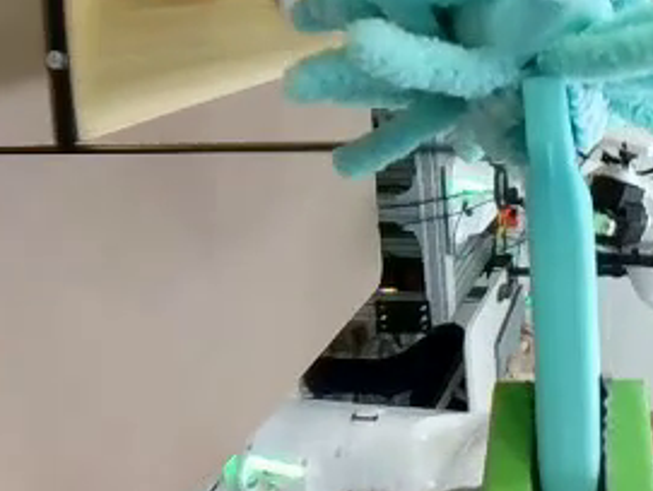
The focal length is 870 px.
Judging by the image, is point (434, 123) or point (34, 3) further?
point (34, 3)

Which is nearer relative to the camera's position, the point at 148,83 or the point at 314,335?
the point at 148,83

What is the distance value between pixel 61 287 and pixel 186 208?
17.6 cm

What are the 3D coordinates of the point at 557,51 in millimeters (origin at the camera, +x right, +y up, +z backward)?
(32, 27, -118)

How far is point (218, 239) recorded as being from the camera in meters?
0.793

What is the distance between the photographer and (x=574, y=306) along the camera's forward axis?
0.119 m

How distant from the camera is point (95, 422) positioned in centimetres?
62.8

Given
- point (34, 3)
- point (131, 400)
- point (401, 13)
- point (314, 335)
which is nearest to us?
point (401, 13)

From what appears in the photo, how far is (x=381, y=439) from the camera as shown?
109.5 centimetres

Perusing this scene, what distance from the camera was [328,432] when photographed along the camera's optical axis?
1.113 metres

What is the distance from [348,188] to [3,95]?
62.1 cm

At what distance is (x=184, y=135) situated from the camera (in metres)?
0.731

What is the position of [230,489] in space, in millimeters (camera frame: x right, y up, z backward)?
(-131, -314, -1100)

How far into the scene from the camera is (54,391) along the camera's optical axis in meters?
0.586

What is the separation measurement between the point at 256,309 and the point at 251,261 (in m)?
0.049

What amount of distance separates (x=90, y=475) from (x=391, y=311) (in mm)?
1763

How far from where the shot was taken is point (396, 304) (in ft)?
7.700

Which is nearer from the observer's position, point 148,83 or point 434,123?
point 434,123

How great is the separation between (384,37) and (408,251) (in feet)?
8.498

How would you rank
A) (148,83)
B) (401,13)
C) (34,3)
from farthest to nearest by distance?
(34,3) → (148,83) → (401,13)

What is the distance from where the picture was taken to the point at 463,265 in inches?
93.66

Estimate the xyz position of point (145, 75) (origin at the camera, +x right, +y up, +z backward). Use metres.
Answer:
(-0.085, 0.077, -0.395)

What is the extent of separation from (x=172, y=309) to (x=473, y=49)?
0.629 metres
